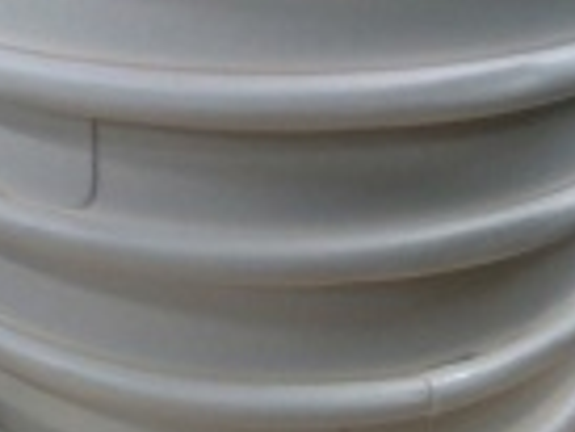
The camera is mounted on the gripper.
**Question:** Estimate how far from the lens the surface at (44,257) is. Use meters. No need to be exact.
**Answer:** Around 0.06 m

**Question:** Camera distance of the surface at (438,408) (meters)? No need to be exact.
**Answer:** Around 0.07 m

**Question:** i need the depth for the surface at (493,115)
Use meters. No need to be exact.
**Answer:** Around 0.06 m

**Question:** Let me know the depth of the surface at (18,224). Use meters. No need to be exact.
**Answer:** Around 0.06 m

**Question:** What is the depth value of the surface at (48,383) (meters)? No need to be exact.
**Answer:** Around 0.06 m

**Question:** what depth is the surface at (98,375) at
Use meters. No need to be exact.
**Answer:** Around 0.06 m

**Question:** Please tell me the depth of the surface at (463,404) as seen from the camera. Use meters. No need to be exact.
**Answer:** Around 0.07 m

